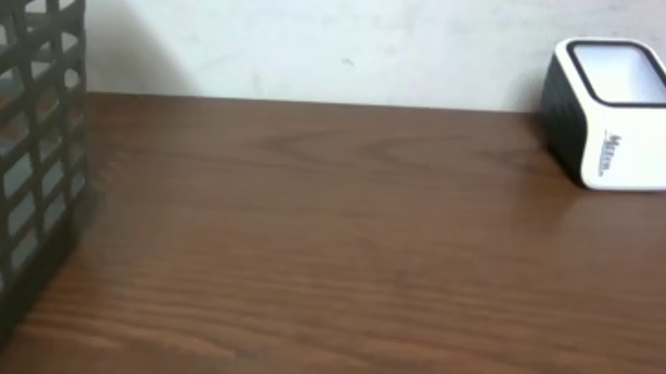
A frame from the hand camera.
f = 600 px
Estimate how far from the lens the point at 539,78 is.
62.1 cm

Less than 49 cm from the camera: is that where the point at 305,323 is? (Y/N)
Y

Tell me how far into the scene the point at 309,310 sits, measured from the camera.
35.6 cm

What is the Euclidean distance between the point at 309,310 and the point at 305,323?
1.1 cm

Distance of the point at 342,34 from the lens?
59.4 cm

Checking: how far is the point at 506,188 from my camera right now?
49.9 cm

